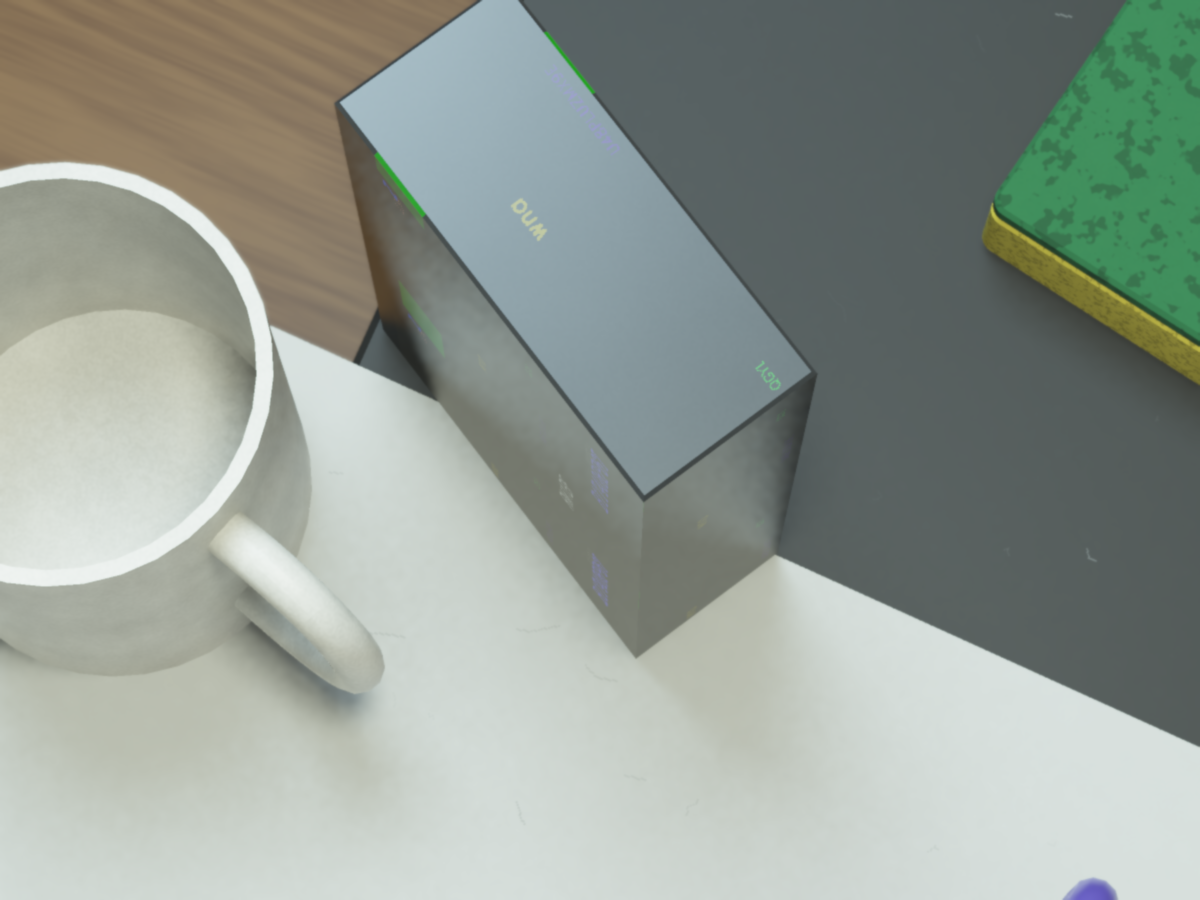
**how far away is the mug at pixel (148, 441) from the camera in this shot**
0.841 meters

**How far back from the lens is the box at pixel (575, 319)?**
0.685 meters

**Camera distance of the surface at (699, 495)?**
0.711 meters

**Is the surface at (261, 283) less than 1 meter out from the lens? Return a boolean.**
false

